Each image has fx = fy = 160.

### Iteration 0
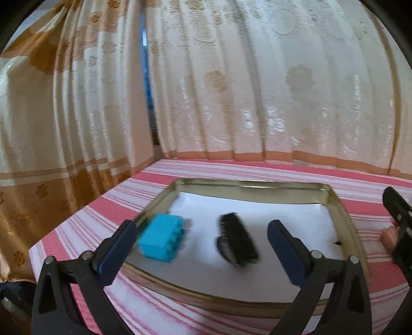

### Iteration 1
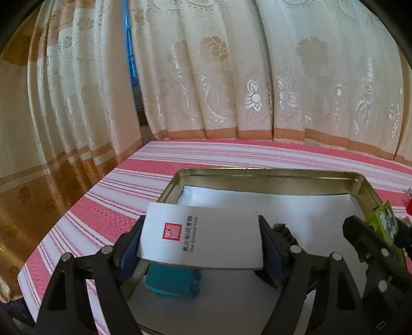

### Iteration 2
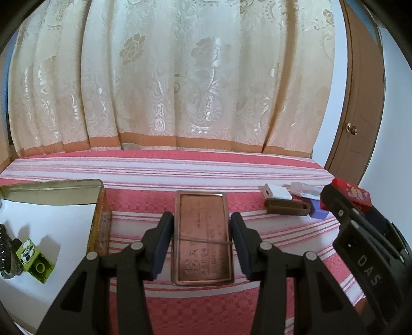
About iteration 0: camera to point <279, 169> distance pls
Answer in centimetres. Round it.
41

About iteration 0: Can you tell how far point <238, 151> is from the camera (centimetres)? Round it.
48

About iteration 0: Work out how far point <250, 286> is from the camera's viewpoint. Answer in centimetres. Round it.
13

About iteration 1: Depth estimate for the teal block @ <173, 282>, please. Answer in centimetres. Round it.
10

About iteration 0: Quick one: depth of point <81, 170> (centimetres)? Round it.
81

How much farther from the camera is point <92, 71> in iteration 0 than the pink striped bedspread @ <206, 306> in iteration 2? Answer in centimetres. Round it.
42

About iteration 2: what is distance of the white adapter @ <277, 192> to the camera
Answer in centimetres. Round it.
25

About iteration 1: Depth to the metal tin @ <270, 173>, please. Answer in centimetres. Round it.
19

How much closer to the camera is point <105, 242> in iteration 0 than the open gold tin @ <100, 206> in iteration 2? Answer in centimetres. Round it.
7

